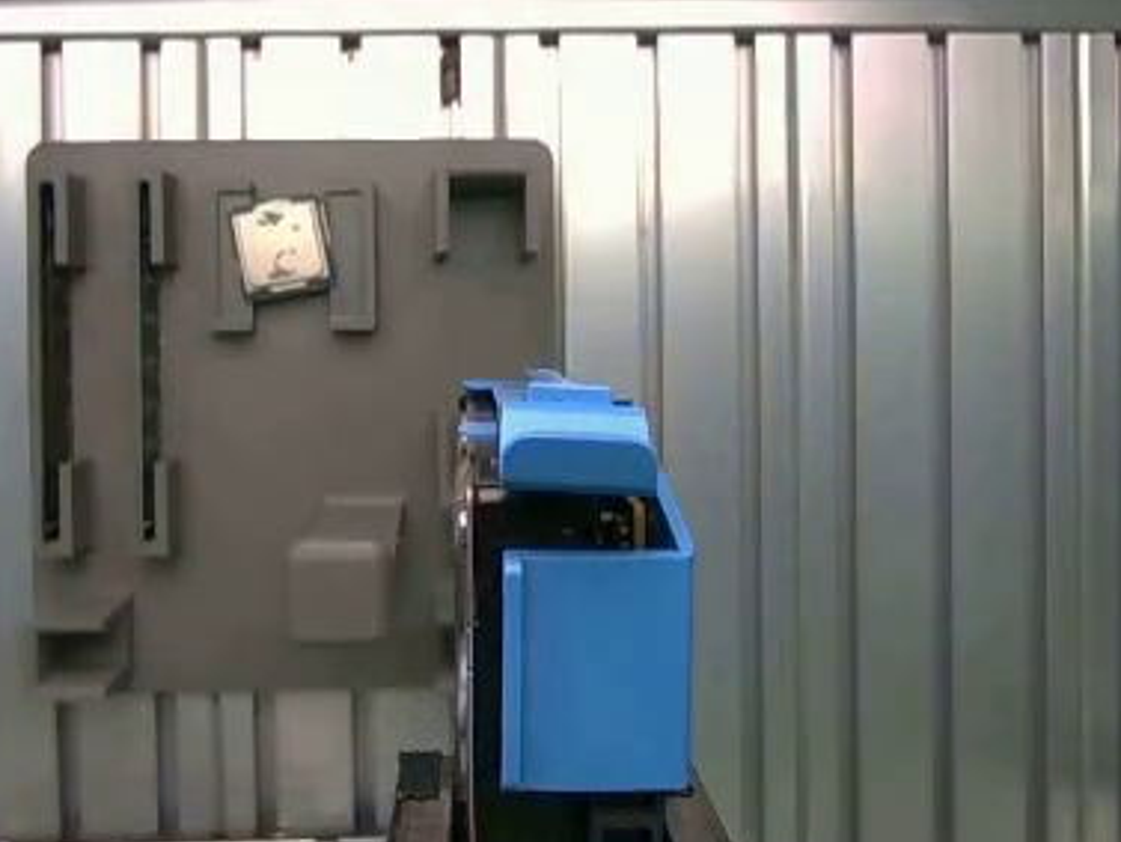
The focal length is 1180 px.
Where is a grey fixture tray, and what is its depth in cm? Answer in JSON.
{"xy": [242, 450], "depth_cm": 46.0}
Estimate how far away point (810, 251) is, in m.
0.48
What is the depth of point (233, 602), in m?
0.46
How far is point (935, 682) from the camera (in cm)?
48.0
